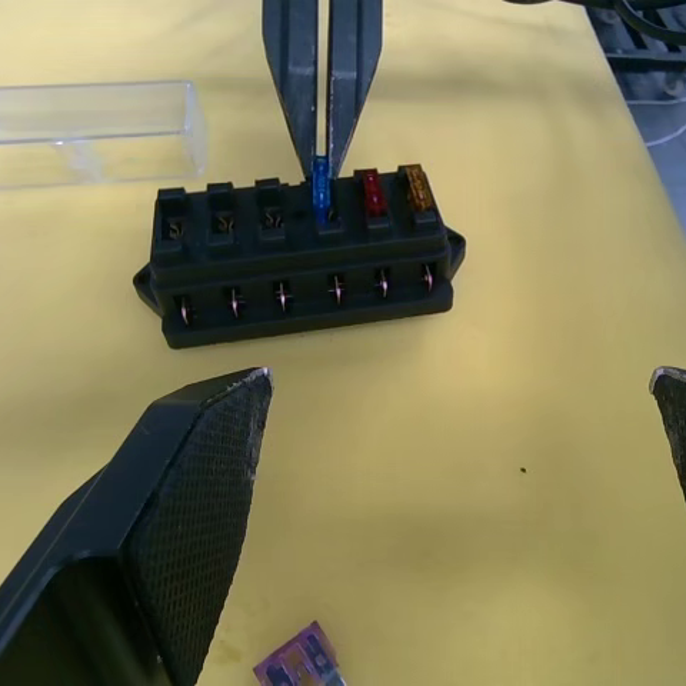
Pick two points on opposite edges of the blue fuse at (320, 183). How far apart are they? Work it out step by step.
Physical span ≈ 2.0 cm
Edges: (320, 156), (320, 222)
Apparent span = 222 - 156 = 66 px
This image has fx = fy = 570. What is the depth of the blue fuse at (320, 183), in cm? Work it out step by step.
Depth = focal length * physical span / apparent span = 570 * 2.0 / 66 = 17.3 cm
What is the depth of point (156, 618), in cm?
6.0
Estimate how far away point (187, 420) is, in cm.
7.0
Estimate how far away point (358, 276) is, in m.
0.19
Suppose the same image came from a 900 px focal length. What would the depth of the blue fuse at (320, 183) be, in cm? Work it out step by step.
Depth = focal length * physical span / apparent span = 900 * 2.0 / 66 = 27.3 cm
